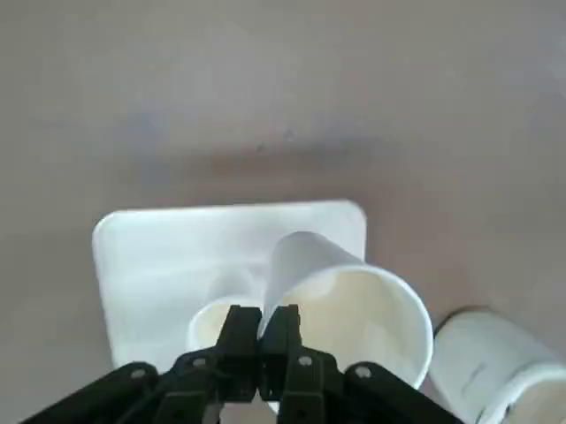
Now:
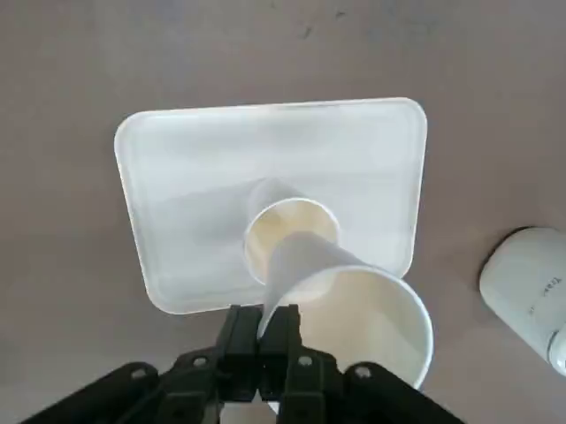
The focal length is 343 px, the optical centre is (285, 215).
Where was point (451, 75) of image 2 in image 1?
[388, 180]
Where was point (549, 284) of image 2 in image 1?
[477, 367]
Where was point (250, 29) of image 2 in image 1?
[213, 146]
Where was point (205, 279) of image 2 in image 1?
[170, 350]
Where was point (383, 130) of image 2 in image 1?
[329, 225]
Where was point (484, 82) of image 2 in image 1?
[417, 185]
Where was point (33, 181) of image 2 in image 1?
[22, 264]
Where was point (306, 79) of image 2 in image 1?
[261, 183]
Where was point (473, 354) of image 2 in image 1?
hidden
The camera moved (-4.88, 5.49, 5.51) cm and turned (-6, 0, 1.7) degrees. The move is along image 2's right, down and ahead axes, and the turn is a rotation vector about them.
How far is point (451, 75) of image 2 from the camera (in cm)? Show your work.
In image 1: (388, 180)
Lens distortion: small
Corrected for the turn = (388, 180) rotated by (6, 0, -1.7) degrees = (388, 140)
Parallax in y = 140 - 75 = 65 px
Pixels from centre = 140 - 215 = -75 px
Depth = (focal length * move down - pixels from centre * move ahead) / parallax = (343 * 5.49 - (-75) * 5.51) / 65 = (1883.07 - (-413.25)) / 65 = 2296.32 / 65 = 35.3 cm
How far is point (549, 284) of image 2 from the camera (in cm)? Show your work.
In image 1: (477, 367)
Lens distortion: small
Corrected for the turn = (477, 367) rotated by (6, 0, -1.7) degrees = (473, 320)
Parallax in x = 473 - 549 = -76 px
Pixels from centre = 473 - 285 = 188 px
Depth = (focal length * move right - pixels from centre * move ahead) / parallax = (343 * (-4.88) - 188 * 5.51) / (-76) = (-1673.84 - 1035.88) / (-76) = -2709.72 / (-76) = 35.7 cm
